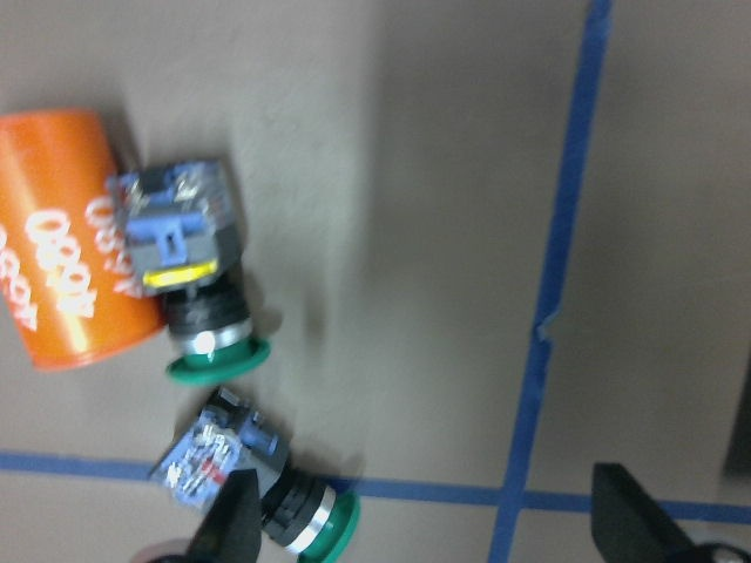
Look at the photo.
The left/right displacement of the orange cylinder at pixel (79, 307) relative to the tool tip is 4 inches left.
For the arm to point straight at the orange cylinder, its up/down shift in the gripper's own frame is 2 inches up.
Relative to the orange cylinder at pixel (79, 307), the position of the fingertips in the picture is lower.
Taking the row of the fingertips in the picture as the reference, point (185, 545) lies below it.
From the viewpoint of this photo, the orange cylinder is 7 inches away.
